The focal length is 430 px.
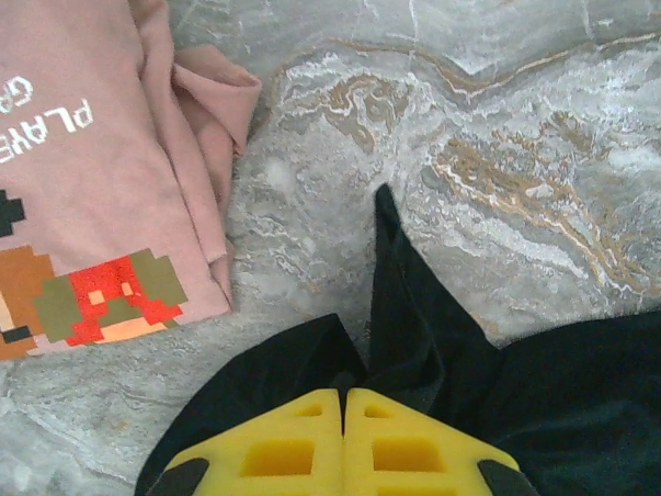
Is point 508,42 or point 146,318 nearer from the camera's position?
point 146,318

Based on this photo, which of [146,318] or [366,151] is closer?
[146,318]

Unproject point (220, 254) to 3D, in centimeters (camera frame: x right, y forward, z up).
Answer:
(-6.1, 24.0, -0.3)

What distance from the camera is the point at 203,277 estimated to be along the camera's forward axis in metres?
0.238

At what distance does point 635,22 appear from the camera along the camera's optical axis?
0.262m

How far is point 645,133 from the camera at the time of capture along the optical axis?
0.256m

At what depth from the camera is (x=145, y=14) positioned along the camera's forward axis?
23.6 centimetres

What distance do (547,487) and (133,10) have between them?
0.349m

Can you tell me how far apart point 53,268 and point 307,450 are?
226mm

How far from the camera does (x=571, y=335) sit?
0.818 feet

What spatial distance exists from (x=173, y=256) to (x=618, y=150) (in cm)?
26.8

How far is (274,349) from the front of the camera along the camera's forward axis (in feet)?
0.822

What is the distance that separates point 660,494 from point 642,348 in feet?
0.261

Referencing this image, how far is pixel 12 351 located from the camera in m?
0.237

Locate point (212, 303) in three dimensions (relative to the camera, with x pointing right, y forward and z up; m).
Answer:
(-0.067, 0.245, -0.032)

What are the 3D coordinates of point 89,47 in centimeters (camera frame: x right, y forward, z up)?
(-12.2, 21.8, 10.1)

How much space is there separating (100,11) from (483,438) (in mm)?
307

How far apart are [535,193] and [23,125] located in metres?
0.289

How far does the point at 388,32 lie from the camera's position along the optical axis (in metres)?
0.269

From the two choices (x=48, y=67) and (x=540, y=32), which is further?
(x=540, y=32)

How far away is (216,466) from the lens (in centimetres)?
6.1
